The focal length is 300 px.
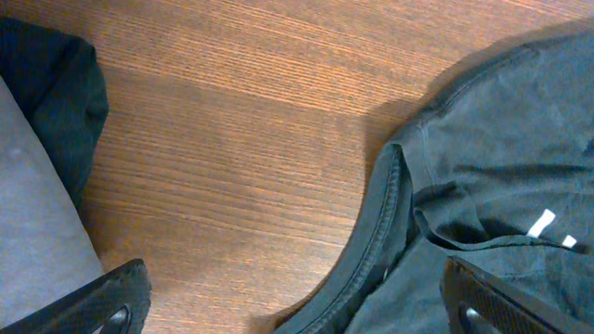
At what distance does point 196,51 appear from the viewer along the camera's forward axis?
224mm

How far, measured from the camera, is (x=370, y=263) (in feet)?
0.792

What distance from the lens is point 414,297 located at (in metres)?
0.246

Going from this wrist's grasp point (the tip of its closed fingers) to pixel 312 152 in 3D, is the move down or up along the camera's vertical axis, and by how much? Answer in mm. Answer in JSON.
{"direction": "up", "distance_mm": 45}

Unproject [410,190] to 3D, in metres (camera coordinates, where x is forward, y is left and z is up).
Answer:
(0.244, -0.091, -0.019)

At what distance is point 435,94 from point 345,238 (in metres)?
0.141

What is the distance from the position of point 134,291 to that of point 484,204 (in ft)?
0.866

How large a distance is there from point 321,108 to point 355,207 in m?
0.083

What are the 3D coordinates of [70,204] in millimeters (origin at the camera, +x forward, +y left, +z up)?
(157, 120, -19)

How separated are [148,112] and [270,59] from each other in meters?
0.099

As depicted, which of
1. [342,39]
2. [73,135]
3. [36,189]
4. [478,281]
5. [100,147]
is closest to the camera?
[478,281]

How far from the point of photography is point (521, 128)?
25.6 cm

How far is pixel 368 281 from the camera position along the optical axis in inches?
9.50

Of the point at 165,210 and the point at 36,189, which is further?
the point at 165,210

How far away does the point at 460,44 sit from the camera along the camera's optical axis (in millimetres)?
252

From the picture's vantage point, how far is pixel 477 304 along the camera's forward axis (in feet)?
0.255

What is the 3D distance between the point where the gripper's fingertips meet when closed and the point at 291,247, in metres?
0.143

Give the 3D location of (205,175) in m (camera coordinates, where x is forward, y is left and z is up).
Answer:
(0.226, 0.069, -0.006)

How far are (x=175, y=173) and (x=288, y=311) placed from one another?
0.449ft

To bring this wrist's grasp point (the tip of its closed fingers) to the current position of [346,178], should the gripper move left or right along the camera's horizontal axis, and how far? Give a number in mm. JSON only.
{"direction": "right", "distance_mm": 40}

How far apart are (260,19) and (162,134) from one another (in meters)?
0.114

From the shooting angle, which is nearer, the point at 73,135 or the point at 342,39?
the point at 73,135

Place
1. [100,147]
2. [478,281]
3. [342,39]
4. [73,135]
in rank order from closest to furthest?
[478,281] < [73,135] < [100,147] < [342,39]

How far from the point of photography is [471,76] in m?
0.248

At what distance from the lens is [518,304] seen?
64 mm

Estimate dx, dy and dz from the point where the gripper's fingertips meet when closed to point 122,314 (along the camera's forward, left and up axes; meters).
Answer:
(-0.013, 0.047, -0.007)

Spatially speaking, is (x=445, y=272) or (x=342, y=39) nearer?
(x=445, y=272)
